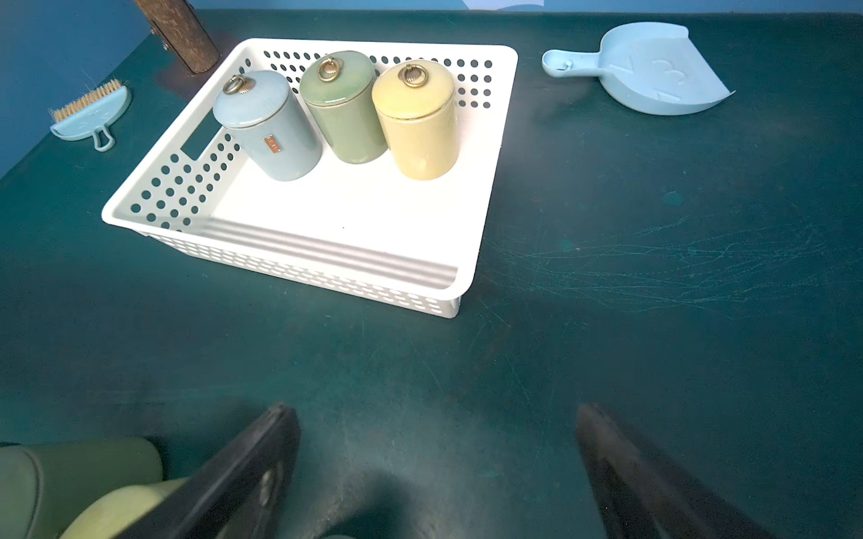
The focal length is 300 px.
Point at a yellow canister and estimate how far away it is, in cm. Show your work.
Position in the image: (415, 90)
Edges: (383, 132), (454, 108)
Span in the image = √((454 - 383)² + (132 - 108)²) = 75 px
Real span ≈ 7.3 cm
Depth = focal length · real span / span in the image = 300 · 7.3 / 75 = 29.2 cm
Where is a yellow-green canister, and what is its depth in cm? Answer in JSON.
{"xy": [337, 83], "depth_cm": 30.7}
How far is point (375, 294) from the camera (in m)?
0.275
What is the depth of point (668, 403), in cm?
23.3
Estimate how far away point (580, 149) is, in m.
0.352
